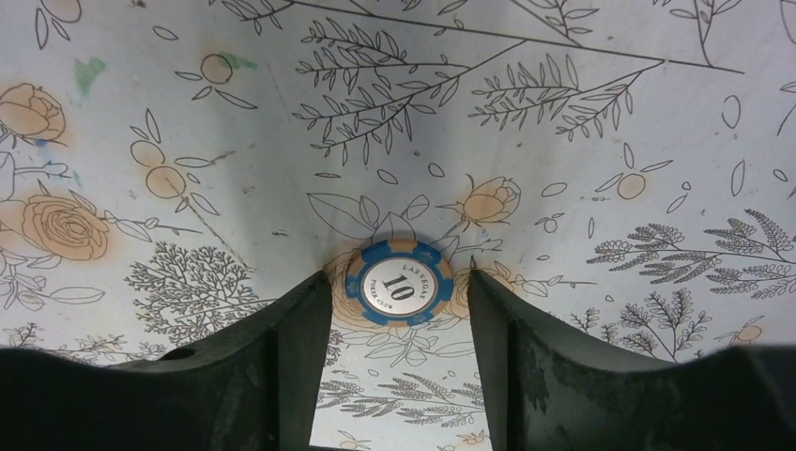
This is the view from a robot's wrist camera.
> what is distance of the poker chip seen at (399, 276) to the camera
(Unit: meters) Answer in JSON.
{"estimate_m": 0.15}
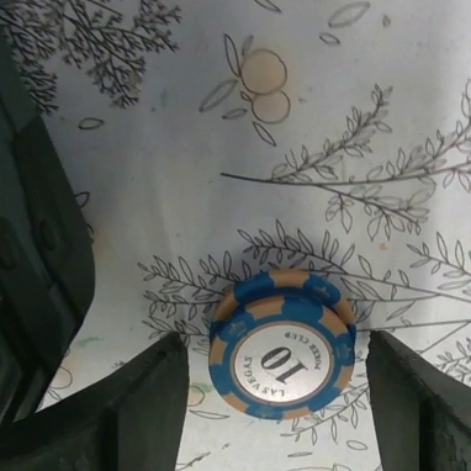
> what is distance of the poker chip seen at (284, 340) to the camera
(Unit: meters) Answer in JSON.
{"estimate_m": 0.14}
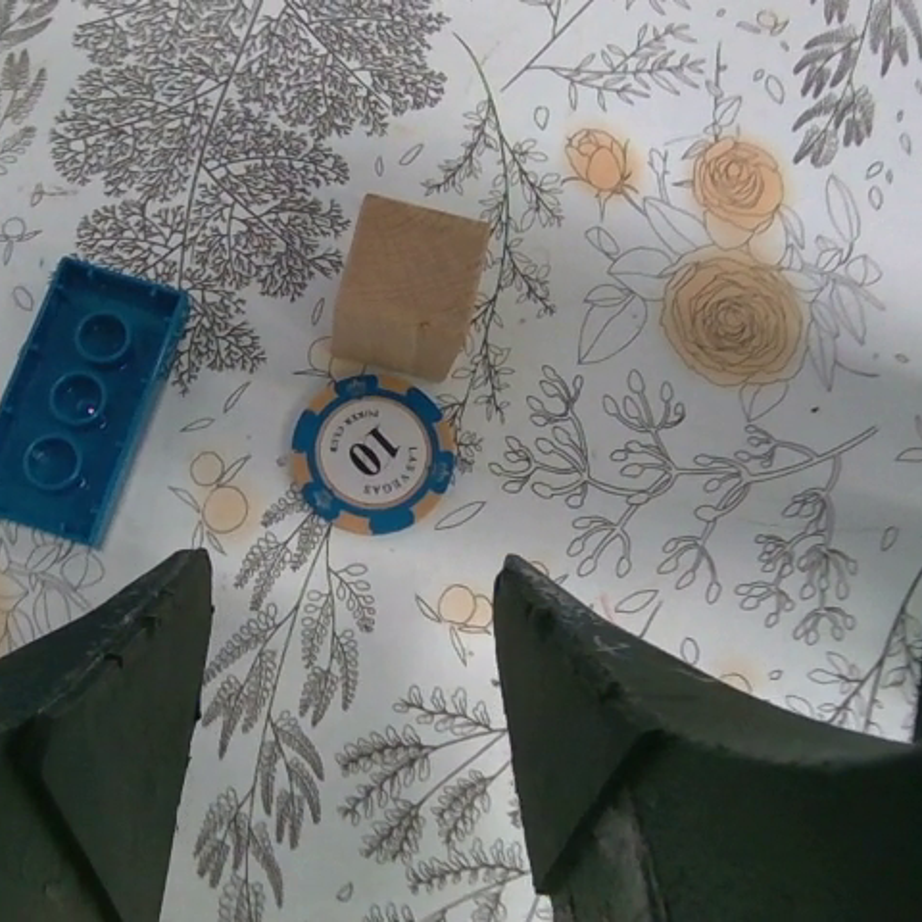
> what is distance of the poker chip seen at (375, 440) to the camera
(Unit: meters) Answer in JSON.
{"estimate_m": 0.20}
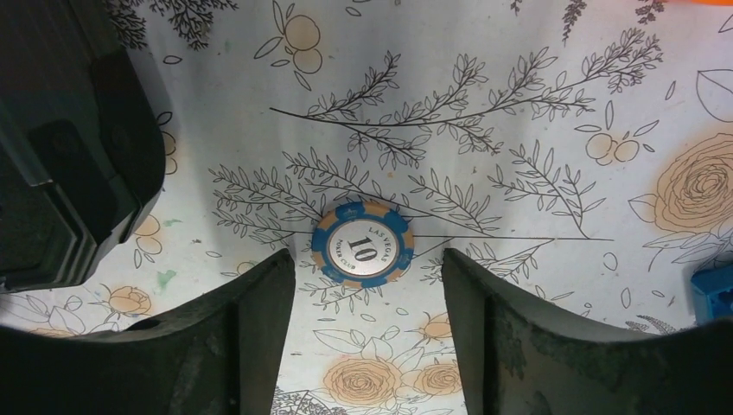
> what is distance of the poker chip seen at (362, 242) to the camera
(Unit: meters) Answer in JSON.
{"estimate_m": 0.14}
